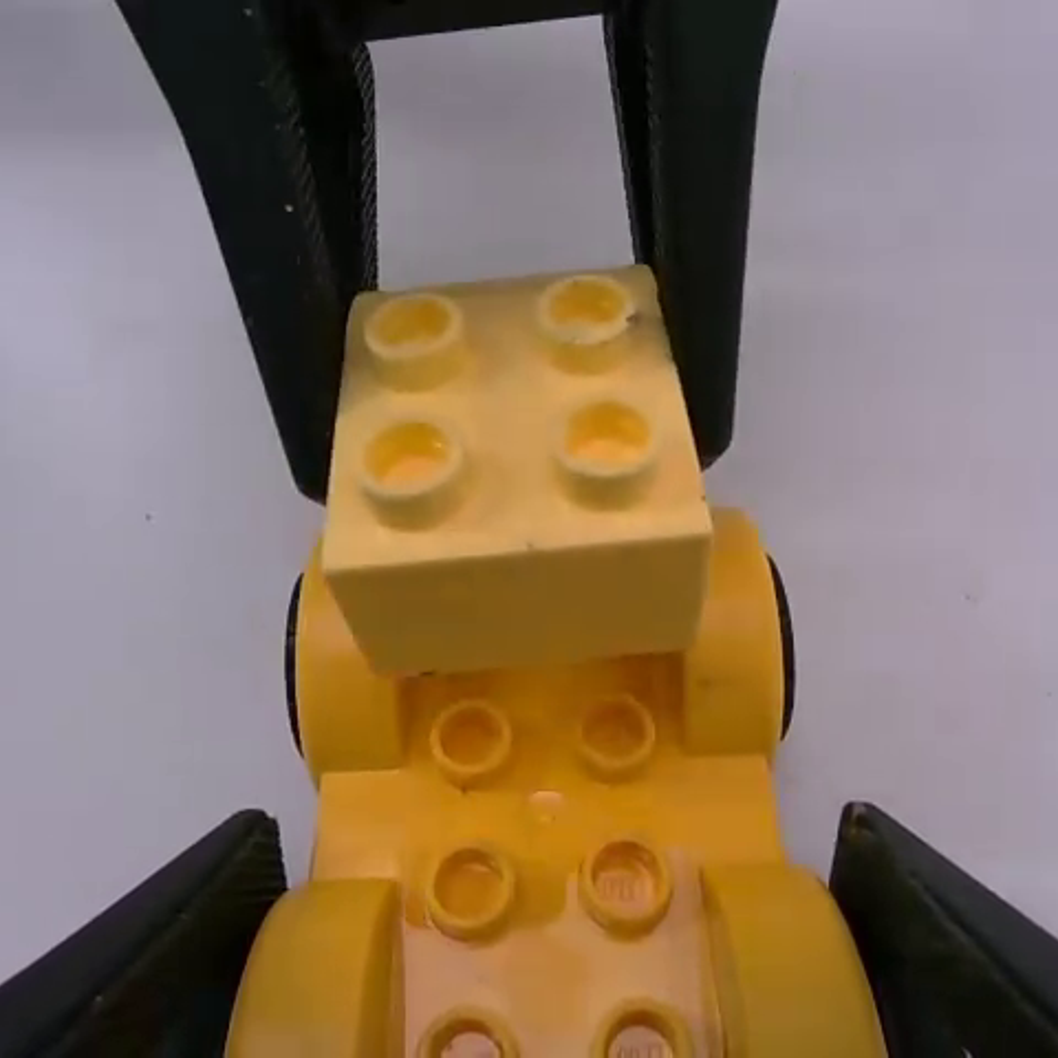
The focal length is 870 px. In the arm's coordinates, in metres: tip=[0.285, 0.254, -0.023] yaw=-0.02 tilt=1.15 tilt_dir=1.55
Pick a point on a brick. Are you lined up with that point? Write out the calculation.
Brick: at (514, 497)
Where the gripper would land if it went straight down: (555, 856)
Gap right in the image ≈ -0.003 m
Gap up in the image ≈ 0.015 m
Image right, in the arm's axes = (cos(yaw), sin(yaw)) = (cos(-0.02), sin(-0.02)) = (1.000, -0.020)
Image up, in the arm's axes = (-sin(yaw), cos(yaw)) = (0.020, 1.000)
Move = gap right × image right + gap up × image up = -0.003 × (1.000, -0.020) + 0.015 × (0.020, 1.000) = (-0.003, 0.015) m
New position = tip + move = (0.285, 0.254) + (-0.003, 0.015) = (0.282, 0.269) m
Length of the move = √((-0.003)² + 0.015²) = 0.015 m
Lined up (within 0.02 m)? 0.015 < 0.02, so yes
